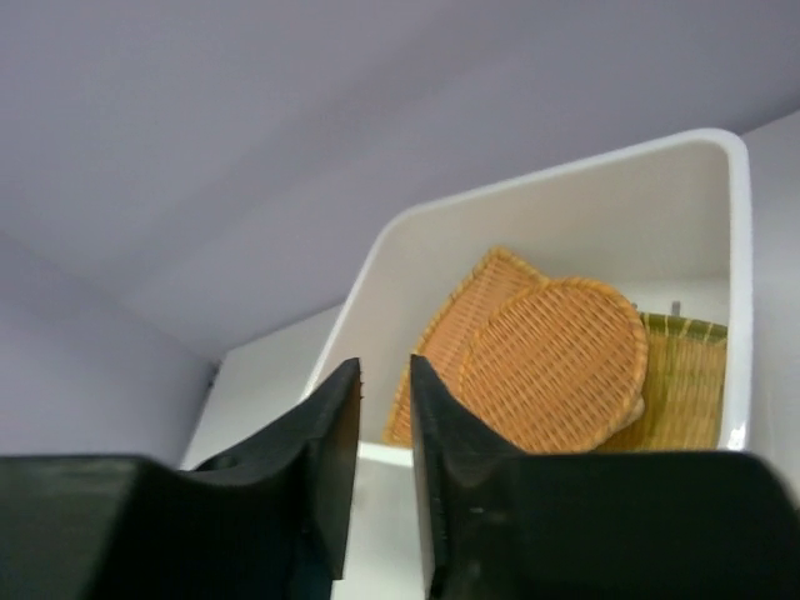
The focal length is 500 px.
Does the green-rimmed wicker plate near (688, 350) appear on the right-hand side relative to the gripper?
yes
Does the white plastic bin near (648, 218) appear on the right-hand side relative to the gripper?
yes
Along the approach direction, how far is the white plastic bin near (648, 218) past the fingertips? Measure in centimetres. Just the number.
24.5
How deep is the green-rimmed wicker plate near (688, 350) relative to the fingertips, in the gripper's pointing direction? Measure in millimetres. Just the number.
130
